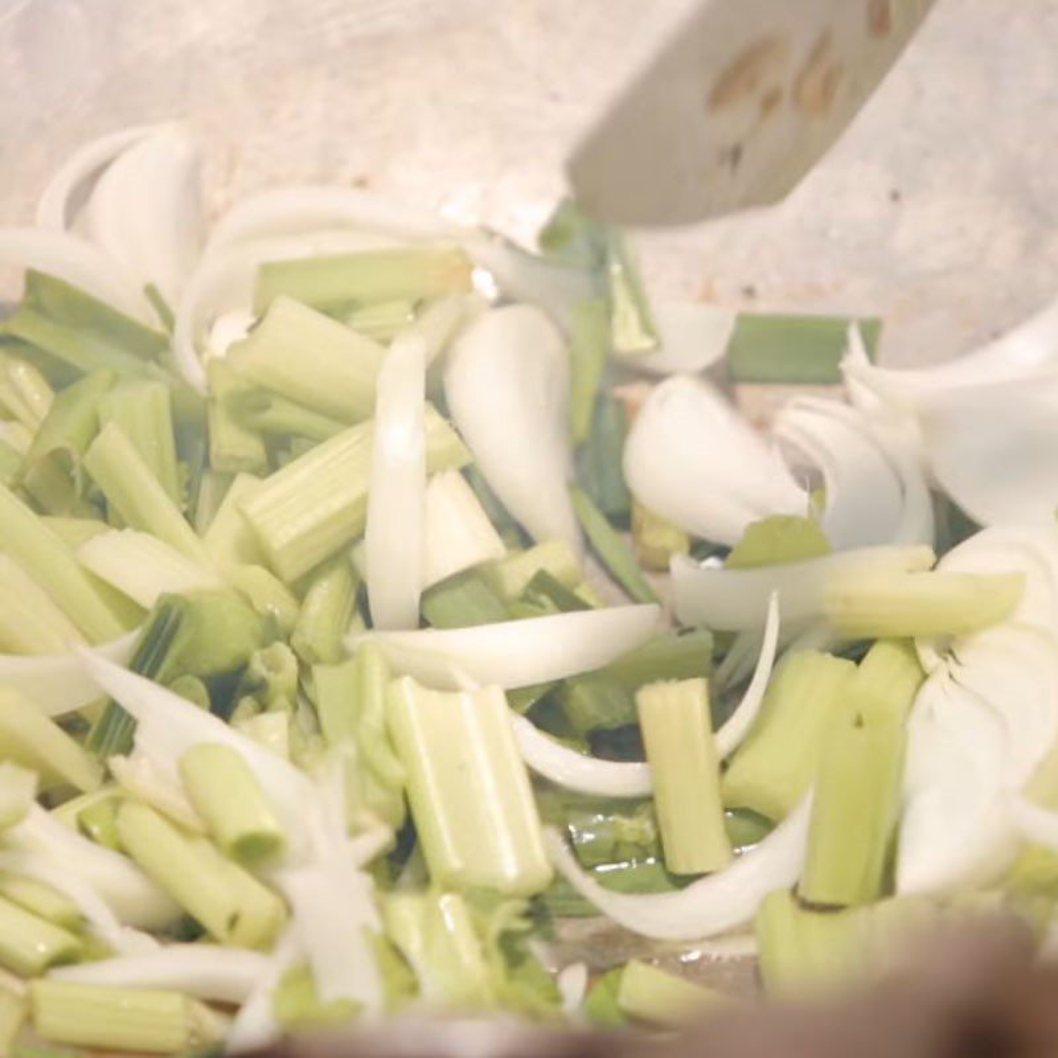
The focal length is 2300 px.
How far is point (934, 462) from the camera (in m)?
0.40
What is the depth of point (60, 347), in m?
0.42
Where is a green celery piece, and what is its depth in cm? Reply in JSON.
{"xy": [861, 780], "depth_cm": 35.3}
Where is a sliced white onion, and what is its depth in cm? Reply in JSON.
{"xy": [517, 648], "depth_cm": 37.6}
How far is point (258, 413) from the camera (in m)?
0.41
